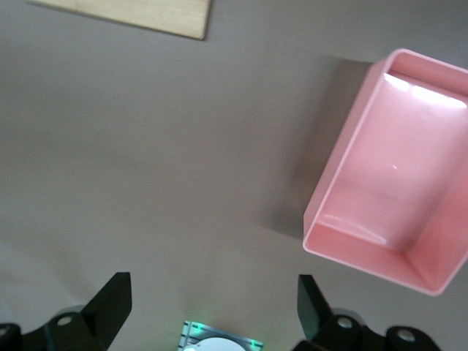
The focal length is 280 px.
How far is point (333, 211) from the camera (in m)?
0.541
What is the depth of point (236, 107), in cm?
50.3
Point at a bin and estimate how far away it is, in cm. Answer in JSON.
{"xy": [343, 197], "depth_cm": 53.0}
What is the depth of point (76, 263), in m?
0.665
